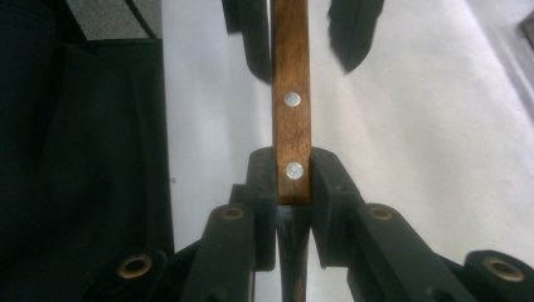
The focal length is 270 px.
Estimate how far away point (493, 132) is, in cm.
16.4
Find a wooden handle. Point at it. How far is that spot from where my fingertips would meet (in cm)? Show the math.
Where the fingertips would meet: pixel (288, 167), depth ≈ 11.2 cm
Wooden handle: pixel (291, 117), depth ≈ 8.7 cm
Ahead = object depth - fingertip depth = 8.7 - 11.2 = -2.5 cm
Right of the fingertips ≈ -0.1 cm
Down from the fingertips ≈ -1.7 cm
Distance = sqrt(ahead^2 + right^2 + down^2) = sqrt((-2.5)^2 + (-0.1)^2 + (-1.7)^2) = 3.0 cm
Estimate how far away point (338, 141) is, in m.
0.159
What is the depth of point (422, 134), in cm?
16.2
